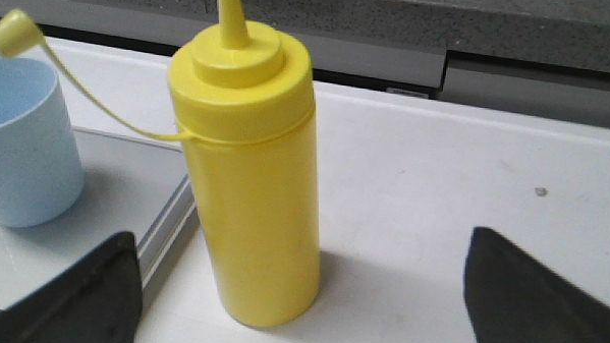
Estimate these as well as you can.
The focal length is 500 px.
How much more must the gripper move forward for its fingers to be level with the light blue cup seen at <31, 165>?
151 millimeters forward.
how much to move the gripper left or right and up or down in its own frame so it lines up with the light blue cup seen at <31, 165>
151 millimeters left, then 43 millimeters down.
